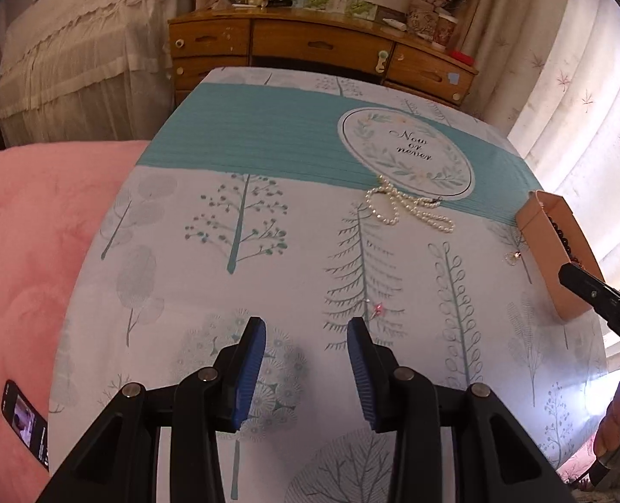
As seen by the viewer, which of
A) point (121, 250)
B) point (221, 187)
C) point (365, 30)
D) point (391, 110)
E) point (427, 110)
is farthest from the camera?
point (365, 30)

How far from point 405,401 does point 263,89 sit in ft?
1.423

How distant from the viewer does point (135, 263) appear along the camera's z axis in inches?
6.94

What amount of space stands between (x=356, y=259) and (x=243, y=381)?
0.149 meters

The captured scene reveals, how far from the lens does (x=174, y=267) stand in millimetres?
181

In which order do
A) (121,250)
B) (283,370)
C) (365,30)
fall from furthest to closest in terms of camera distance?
1. (365,30)
2. (121,250)
3. (283,370)

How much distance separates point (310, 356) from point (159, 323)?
0.106m

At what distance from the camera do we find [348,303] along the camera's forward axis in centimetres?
18.7

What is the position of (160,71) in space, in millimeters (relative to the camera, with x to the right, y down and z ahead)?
(-635, -768, 794)

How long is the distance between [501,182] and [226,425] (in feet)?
1.481

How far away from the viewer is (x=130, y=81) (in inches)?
27.61

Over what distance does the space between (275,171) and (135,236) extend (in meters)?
0.146

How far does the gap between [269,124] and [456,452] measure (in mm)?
343

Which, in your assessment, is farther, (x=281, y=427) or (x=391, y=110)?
(x=391, y=110)

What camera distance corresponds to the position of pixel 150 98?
836mm

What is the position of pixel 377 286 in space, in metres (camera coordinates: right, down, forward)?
(0.052, 0.027, 0.198)

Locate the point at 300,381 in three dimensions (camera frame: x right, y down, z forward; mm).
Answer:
(-6, 82, 153)

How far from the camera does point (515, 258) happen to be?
24.2 centimetres

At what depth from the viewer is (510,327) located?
0.192m

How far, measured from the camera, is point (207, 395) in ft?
0.220

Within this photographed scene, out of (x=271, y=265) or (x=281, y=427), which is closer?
(x=281, y=427)

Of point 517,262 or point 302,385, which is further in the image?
point 517,262

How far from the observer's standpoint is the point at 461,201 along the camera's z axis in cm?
27.6
